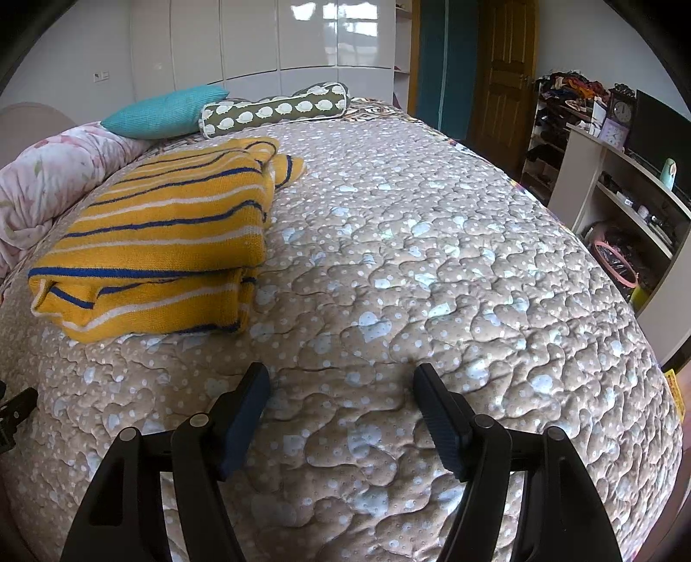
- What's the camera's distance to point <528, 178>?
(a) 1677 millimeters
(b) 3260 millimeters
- (a)
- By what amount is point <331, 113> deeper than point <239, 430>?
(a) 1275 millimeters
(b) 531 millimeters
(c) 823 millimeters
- (b)
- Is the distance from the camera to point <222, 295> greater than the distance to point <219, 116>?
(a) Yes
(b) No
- (b)
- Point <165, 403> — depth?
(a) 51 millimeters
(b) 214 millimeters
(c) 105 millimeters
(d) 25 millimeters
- (c)
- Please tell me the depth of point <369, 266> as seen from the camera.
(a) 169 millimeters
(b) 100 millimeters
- (a)
